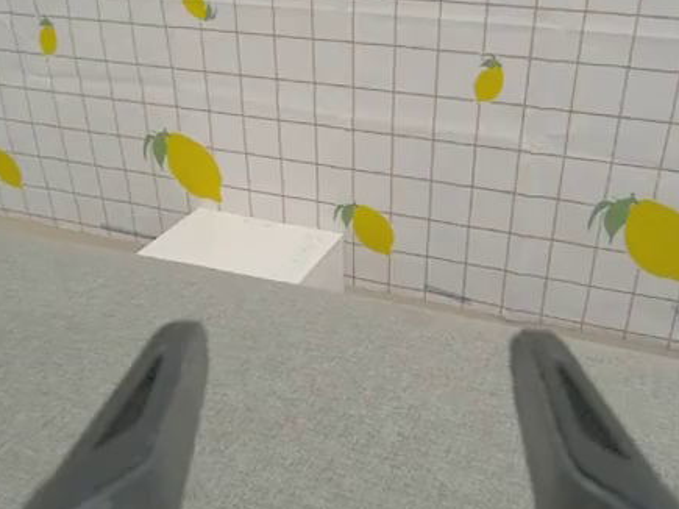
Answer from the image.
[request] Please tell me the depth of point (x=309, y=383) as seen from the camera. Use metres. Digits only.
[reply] 0.346
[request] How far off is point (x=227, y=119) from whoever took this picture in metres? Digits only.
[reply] 0.970
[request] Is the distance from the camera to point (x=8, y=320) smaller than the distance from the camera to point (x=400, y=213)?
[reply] Yep.
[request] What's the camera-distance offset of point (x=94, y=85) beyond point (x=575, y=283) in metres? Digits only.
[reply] 0.136
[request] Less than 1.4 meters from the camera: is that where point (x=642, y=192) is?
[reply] Yep.
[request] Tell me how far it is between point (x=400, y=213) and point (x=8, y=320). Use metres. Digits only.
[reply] 0.597
